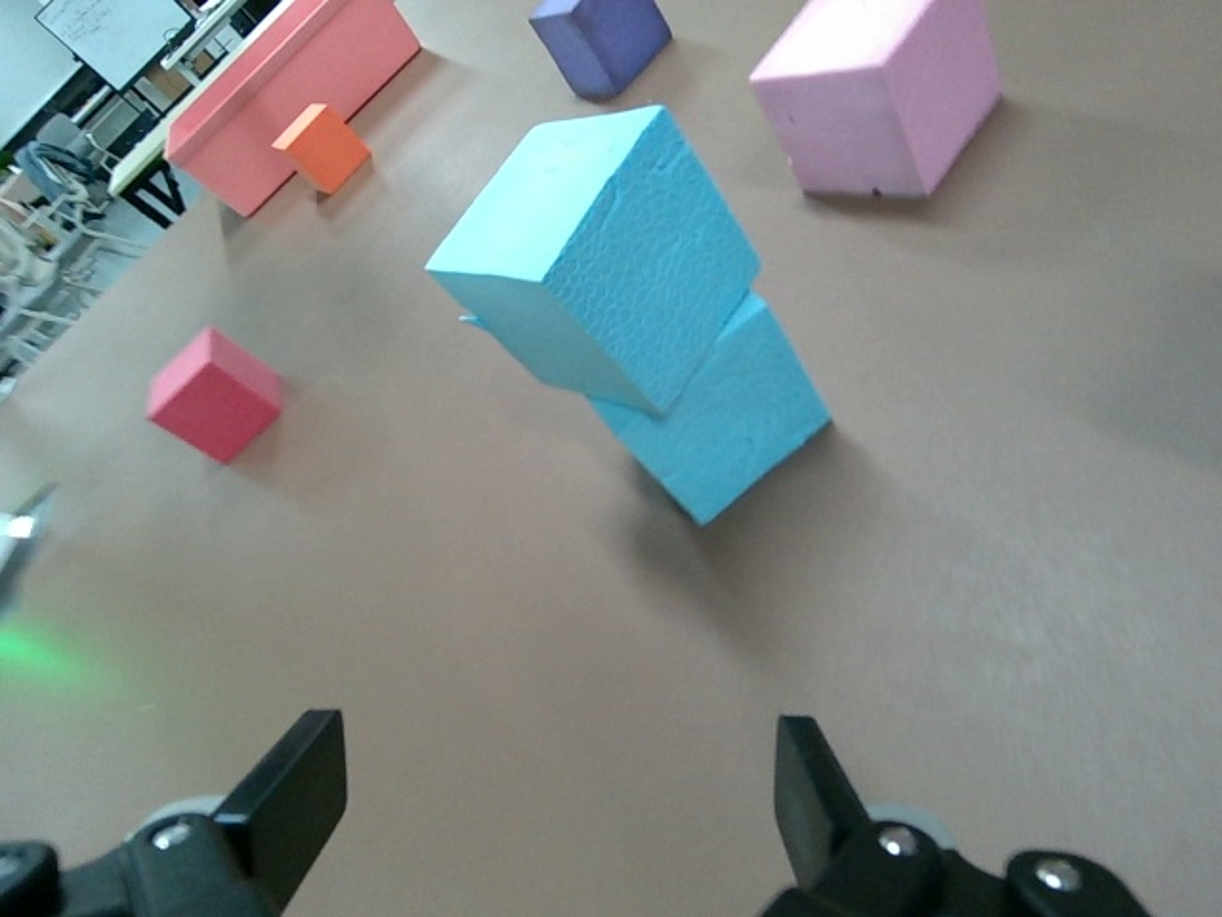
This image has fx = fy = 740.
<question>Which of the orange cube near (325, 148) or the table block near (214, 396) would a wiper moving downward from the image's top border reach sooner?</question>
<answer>the orange cube</answer>
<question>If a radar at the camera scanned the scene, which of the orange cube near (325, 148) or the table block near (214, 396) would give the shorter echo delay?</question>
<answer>the table block</answer>
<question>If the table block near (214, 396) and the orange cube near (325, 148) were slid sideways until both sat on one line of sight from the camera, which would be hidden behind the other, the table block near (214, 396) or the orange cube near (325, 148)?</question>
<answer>the orange cube</answer>
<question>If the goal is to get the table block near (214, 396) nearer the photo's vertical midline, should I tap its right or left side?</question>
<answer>left</answer>
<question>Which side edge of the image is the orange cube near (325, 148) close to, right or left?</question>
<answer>left</answer>
